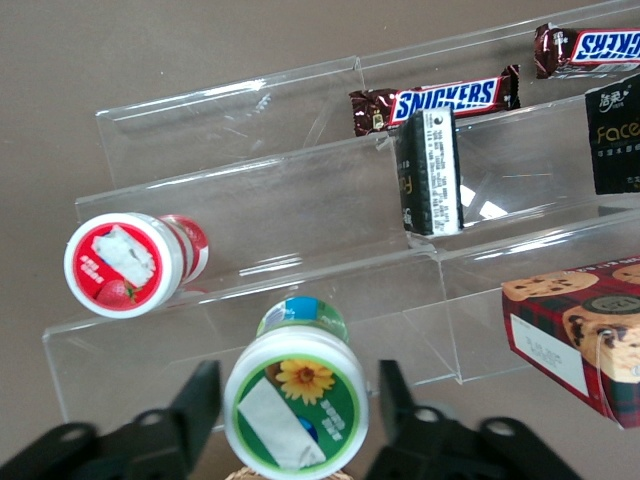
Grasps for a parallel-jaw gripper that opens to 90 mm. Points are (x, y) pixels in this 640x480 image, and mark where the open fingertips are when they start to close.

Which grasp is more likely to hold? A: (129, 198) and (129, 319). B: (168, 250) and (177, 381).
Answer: A

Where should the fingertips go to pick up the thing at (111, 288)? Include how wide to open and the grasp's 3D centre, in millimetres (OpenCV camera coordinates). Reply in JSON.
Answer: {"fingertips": [[126, 196], [161, 322]], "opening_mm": 77, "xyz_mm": [-105, 11, 224]}

